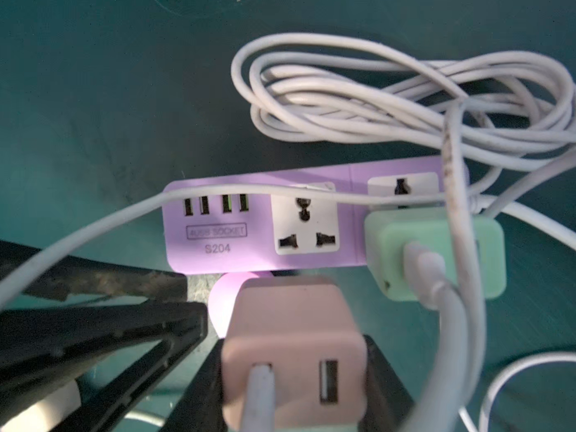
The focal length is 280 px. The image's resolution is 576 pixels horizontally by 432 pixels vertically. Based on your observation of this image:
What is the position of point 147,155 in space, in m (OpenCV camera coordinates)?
(-0.094, -0.038, 0.184)

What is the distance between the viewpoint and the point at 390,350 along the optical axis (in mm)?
178

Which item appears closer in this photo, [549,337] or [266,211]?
[266,211]

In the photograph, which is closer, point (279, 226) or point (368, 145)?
point (279, 226)

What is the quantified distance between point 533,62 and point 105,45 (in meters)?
0.252

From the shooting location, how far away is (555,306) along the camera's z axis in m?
0.164

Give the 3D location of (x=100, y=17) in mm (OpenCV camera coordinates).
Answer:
(-126, -124, 179)

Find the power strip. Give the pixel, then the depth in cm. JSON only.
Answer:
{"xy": [192, 258], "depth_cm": 15.3}

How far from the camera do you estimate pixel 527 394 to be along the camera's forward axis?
0.560ft

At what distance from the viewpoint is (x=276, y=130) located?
0.151m

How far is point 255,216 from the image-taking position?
0.480ft

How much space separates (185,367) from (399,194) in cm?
17.3

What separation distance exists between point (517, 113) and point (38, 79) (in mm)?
303

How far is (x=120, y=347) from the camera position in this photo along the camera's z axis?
10.5cm

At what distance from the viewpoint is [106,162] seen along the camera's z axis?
18.8cm

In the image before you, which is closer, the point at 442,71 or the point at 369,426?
the point at 369,426

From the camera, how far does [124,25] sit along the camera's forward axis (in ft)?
0.582

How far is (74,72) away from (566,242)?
1.021ft
